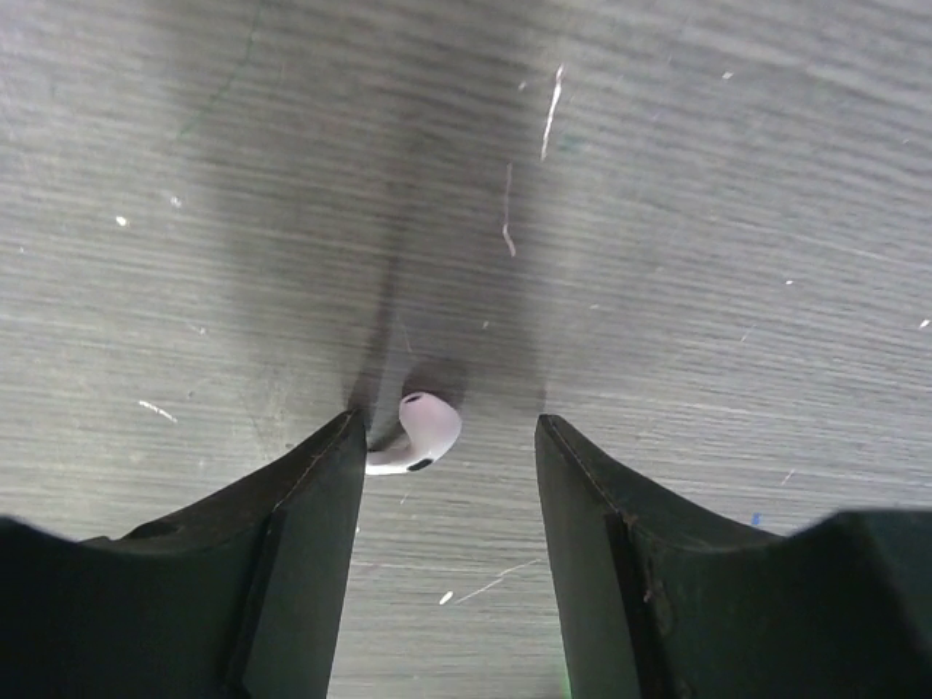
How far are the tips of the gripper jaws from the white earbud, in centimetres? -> About 0.6 cm straight-line.
